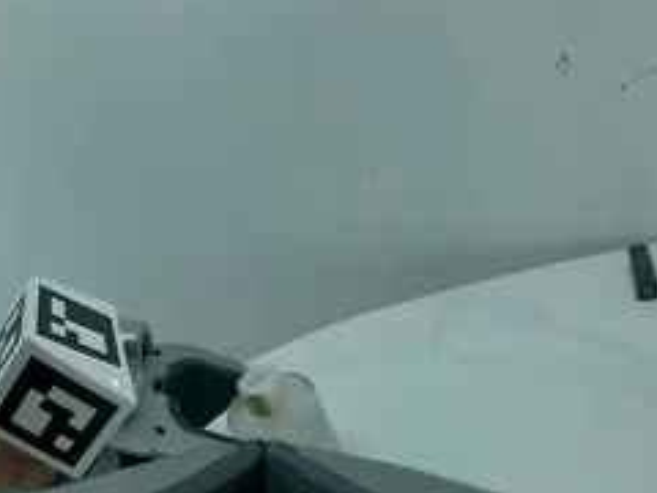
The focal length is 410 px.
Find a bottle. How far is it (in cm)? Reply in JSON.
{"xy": [280, 403], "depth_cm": 27.6}
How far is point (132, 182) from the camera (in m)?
0.746
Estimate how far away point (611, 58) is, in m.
0.324
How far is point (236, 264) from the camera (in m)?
0.696
